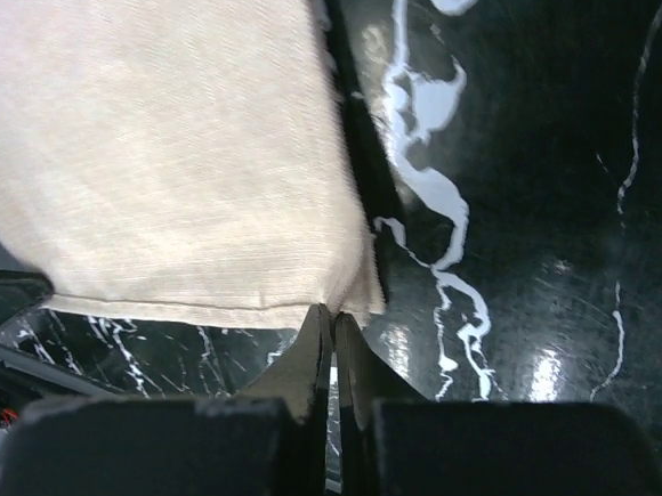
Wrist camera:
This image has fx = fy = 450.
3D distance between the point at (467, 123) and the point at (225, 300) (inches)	5.2
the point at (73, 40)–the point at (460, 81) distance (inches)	5.9
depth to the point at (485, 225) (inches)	5.4
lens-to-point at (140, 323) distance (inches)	10.4
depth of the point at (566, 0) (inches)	4.1
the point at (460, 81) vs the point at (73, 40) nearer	point at (460, 81)
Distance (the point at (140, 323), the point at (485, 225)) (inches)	8.3
